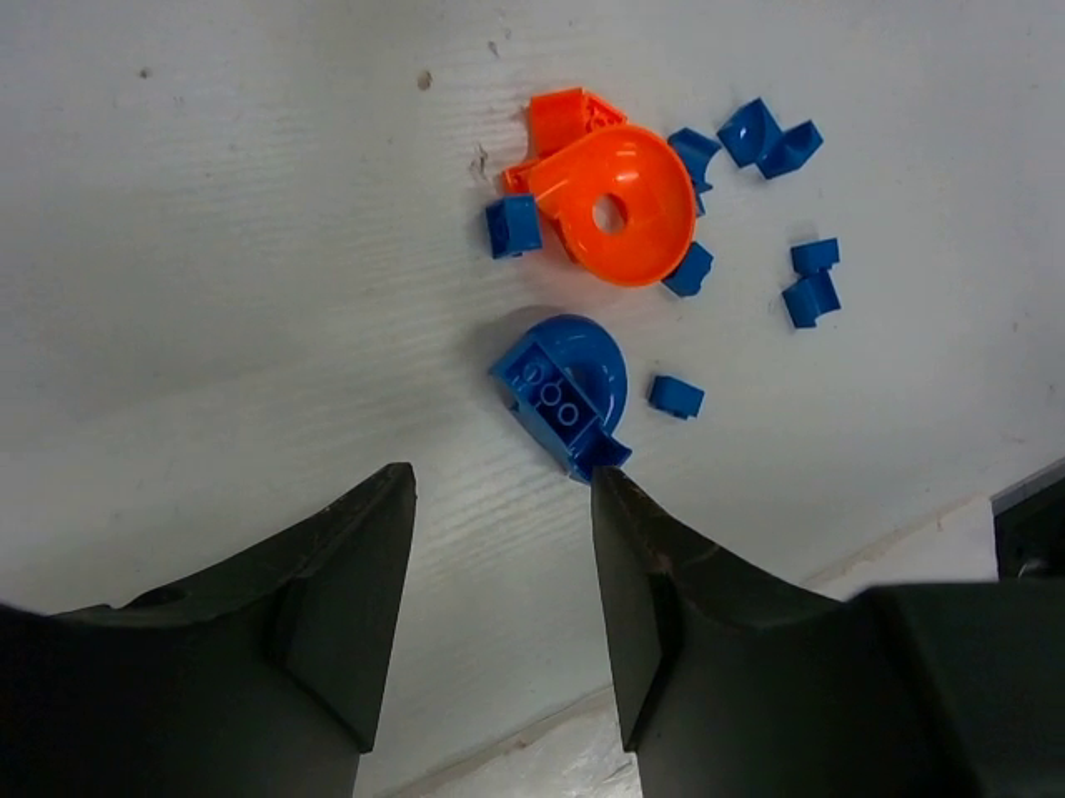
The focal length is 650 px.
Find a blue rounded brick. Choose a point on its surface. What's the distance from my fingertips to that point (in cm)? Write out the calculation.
Where the fingertips would meet: at (511, 479), depth ≈ 14.9 cm
Blue rounded brick: at (563, 386), depth ≈ 19.1 cm
Forward = object depth - fingertip depth = 19.1 - 14.9 = 4.2 cm
Right of the fingertips ≈ 1.4 cm
Down from the fingertips ≈ -2.3 cm
Distance = √(forward² + right² + down²) = √(4.2² + 1.4² + (-2.3)²) = 5.0 cm
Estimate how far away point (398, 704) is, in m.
0.193
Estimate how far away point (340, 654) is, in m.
0.093
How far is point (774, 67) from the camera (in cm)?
23.4
